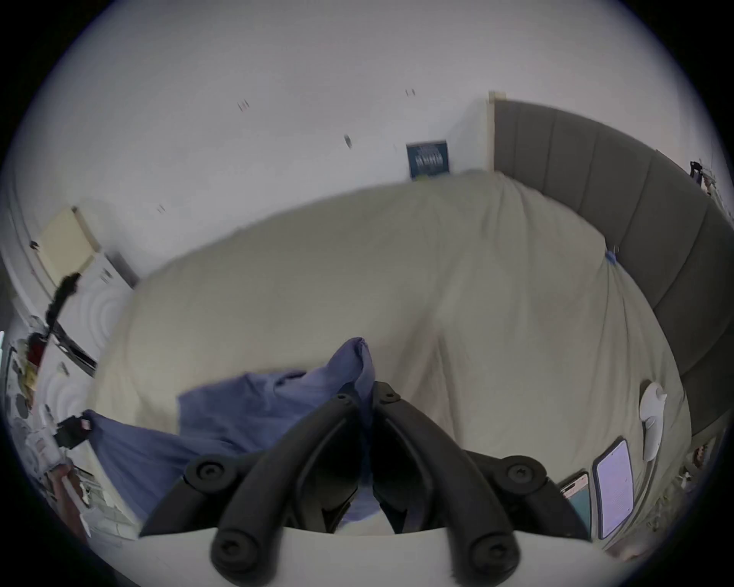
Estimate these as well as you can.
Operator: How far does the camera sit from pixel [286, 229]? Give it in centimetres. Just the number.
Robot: 67.3
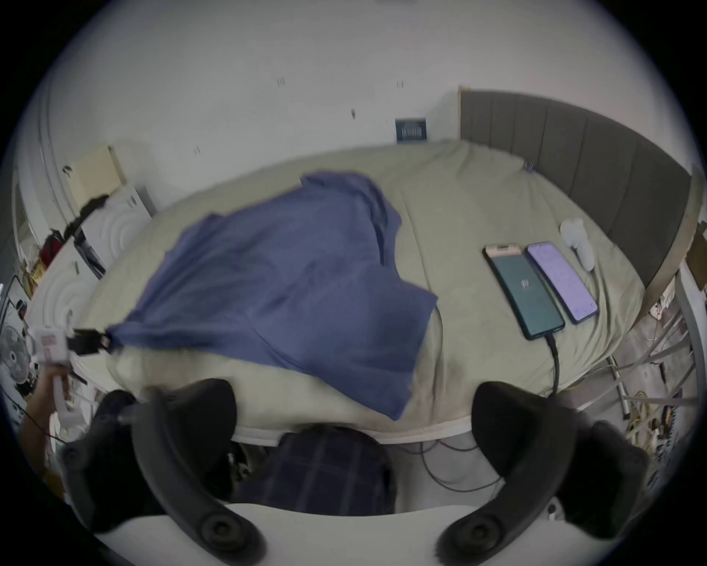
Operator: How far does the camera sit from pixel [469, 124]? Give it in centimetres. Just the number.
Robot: 72.1
